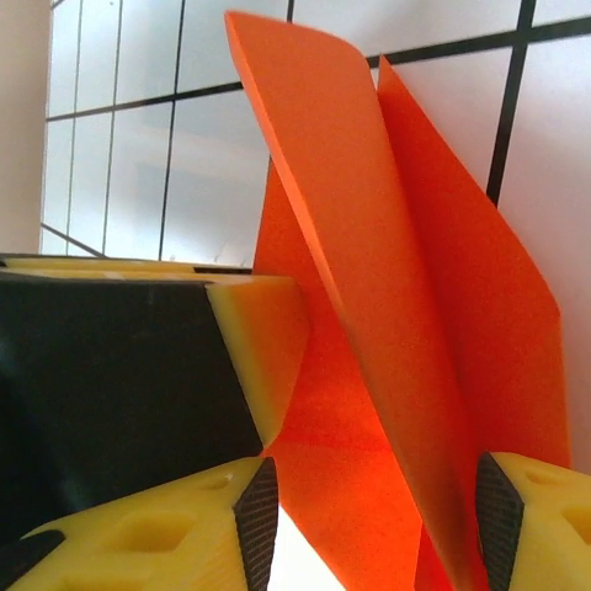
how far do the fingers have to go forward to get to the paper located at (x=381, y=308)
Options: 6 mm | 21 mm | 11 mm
21 mm
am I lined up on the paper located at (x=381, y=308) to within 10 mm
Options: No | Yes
No
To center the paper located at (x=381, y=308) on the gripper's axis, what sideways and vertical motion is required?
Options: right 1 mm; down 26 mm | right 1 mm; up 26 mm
right 1 mm; up 26 mm
